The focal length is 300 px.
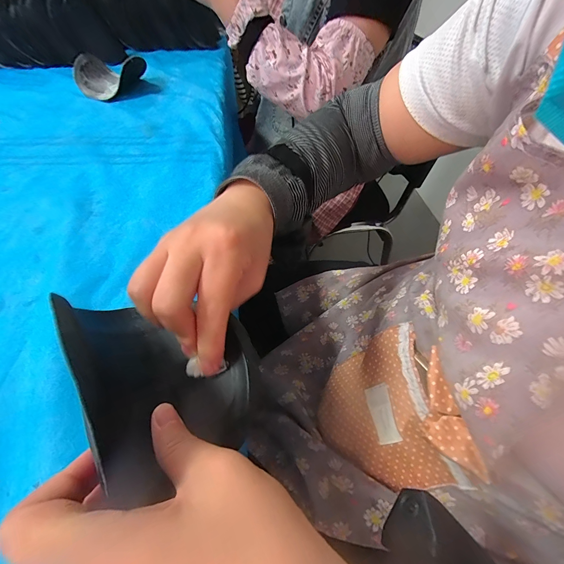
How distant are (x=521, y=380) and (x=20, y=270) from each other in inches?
14.94

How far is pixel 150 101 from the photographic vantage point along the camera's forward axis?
52.9 centimetres

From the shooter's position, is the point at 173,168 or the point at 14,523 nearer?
the point at 14,523

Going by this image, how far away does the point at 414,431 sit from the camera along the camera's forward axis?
273mm

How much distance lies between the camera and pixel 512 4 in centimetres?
20.1

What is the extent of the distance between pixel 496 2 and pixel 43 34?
0.76 meters

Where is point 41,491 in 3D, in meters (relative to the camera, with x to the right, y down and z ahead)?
(-0.093, 0.081, 0.115)

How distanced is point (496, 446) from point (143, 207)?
35.6 cm

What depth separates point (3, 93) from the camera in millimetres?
504

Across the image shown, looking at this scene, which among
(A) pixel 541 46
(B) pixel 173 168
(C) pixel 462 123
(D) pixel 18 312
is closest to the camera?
(A) pixel 541 46

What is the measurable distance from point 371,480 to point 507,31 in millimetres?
389

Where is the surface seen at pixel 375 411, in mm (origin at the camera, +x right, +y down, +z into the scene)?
(97, 134, 308)

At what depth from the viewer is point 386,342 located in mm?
308

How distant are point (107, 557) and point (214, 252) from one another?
0.433 ft

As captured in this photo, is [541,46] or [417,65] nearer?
[541,46]

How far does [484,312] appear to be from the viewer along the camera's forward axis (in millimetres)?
202

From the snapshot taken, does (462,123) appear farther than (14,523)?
Yes

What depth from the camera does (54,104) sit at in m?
0.48

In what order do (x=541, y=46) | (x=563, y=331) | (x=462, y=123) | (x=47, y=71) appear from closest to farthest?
(x=563, y=331)
(x=541, y=46)
(x=462, y=123)
(x=47, y=71)

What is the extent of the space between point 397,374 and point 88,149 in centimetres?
47.6

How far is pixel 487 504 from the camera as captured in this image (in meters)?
0.24

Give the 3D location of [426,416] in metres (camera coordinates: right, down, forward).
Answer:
(0.125, 0.116, 0.256)

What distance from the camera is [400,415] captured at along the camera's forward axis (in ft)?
0.93
